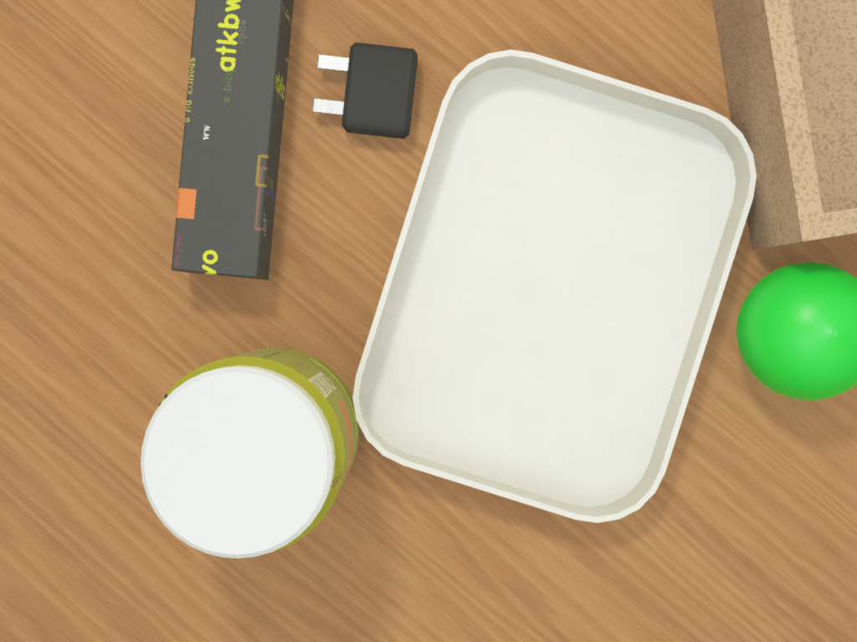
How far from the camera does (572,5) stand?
55.0cm

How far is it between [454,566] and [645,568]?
3.87 inches

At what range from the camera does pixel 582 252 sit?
0.548 m

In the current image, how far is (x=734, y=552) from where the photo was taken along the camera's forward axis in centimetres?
55.4

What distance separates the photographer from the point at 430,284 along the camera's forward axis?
54.9cm

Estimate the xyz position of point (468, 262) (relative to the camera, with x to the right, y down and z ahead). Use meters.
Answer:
(0.020, -0.030, 0.548)

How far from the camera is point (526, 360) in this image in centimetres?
54.9

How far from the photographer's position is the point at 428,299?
0.549m

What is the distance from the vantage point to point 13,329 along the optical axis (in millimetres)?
552

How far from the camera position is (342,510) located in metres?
0.553

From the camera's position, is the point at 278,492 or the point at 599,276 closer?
the point at 278,492

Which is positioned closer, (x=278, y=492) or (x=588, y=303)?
(x=278, y=492)

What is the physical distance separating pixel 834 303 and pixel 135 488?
354 millimetres

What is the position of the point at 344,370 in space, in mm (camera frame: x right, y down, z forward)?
(-43, 26, 552)

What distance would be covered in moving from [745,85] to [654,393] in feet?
0.519

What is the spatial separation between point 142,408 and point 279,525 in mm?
154
